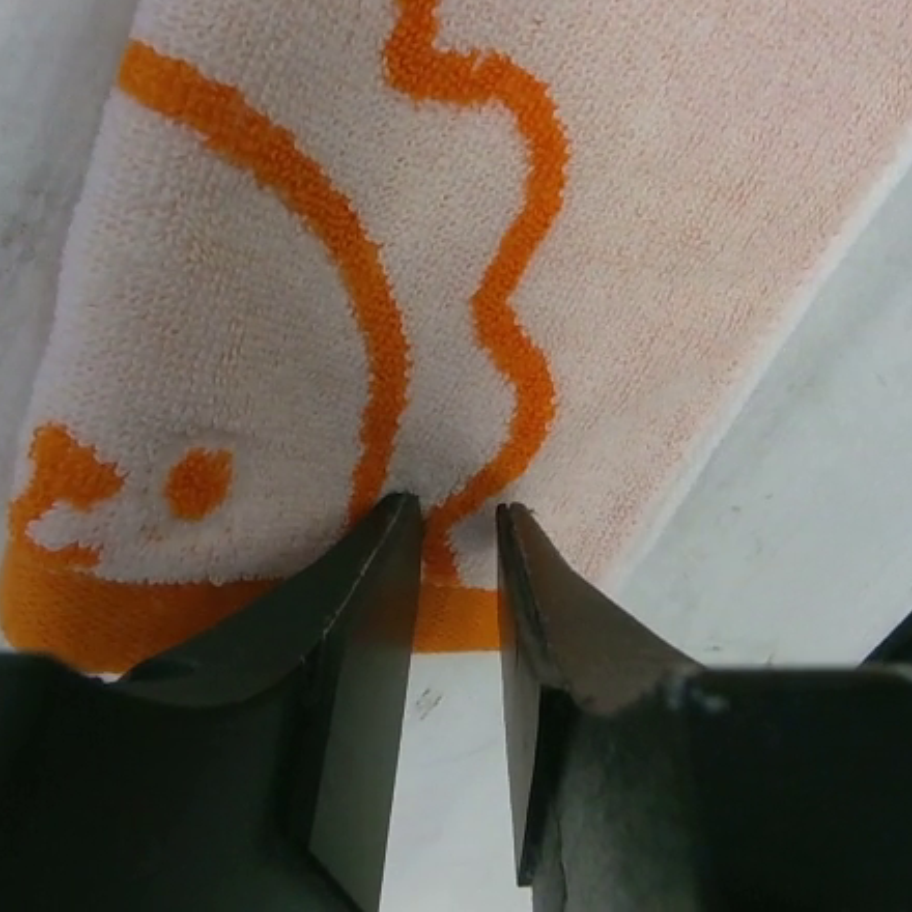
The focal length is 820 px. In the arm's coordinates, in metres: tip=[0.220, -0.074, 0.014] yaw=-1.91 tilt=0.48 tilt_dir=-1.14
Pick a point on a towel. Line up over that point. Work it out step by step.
Towel: at (465, 208)
Where the gripper would land: (450, 511)
Error right in the image ≈ 0.003 m
Error up in the image ≈ 0.056 m
Image right, in the arm's axes = (cos(yaw), sin(yaw)) = (cos(-1.91), sin(-1.91)) = (-0.333, -0.943)
Image up, in the arm's axes = (-sin(yaw), cos(yaw)) = (0.943, -0.333)
Move = error right * image right + error up * image up = 0.003 * (-0.333, -0.943) + 0.056 * (0.943, -0.333) = (0.052, -0.021) m
New position = tip + move = (0.220, -0.074) + (0.052, -0.021) = (0.272, -0.095) m
Distance to move = sqrt(0.052^2 + (-0.021)^2) = 0.056 m
Already lined up (within 0.02 m)? 0.056 >= 0.02, so no
